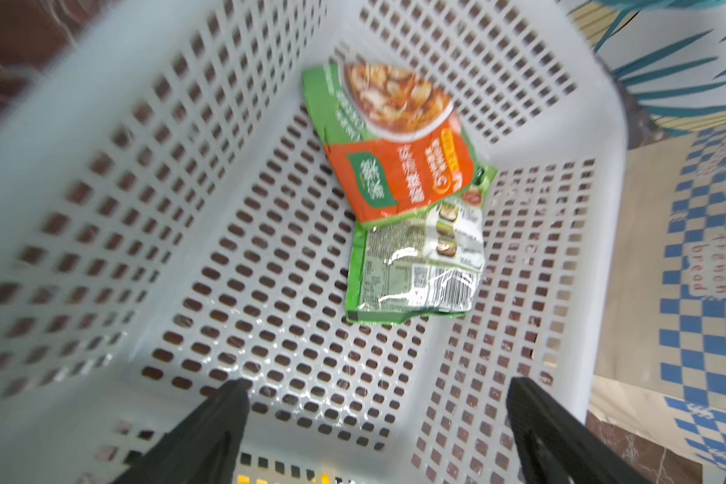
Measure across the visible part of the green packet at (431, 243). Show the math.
True size ≈ 10.7 cm
Opposite edges: (354, 233), (482, 251)
Size in pixels = √((482 − 354)² + (251 − 233)²) = 129 px
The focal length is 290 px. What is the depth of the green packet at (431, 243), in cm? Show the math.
Distance from the camera = focal length × true size ÷ size in pixels = 290 × 10.7 ÷ 129 = 24.1 cm
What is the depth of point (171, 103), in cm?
10.7
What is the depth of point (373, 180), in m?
0.22
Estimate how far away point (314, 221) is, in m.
0.21
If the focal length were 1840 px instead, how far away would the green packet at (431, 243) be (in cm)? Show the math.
Distance from the camera = focal length × true size ÷ size in pixels = 1840 × 10.7 ÷ 129 = 152.6 cm
